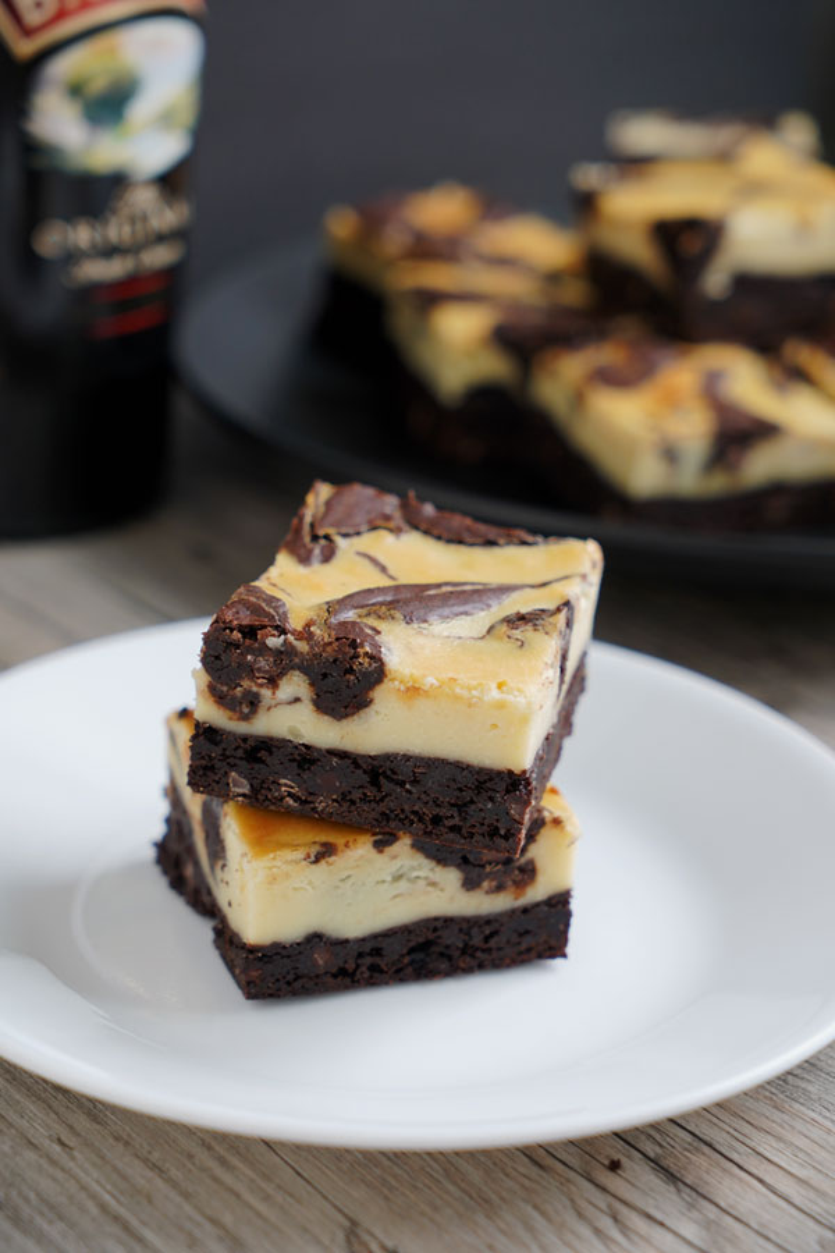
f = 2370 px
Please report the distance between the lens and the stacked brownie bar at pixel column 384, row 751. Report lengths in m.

0.362 metres, roughly.

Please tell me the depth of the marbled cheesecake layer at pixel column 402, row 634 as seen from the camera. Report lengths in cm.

The camera is 36.0 centimetres from the marbled cheesecake layer at pixel column 402, row 634.

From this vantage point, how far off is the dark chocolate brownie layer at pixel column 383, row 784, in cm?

Close to 36.3 centimetres.

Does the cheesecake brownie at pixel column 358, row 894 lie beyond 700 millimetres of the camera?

no

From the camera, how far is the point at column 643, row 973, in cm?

I'd estimate 36.7 centimetres.

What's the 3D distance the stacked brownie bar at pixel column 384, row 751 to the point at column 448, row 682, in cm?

Roughly 1.6 centimetres in a straight line.

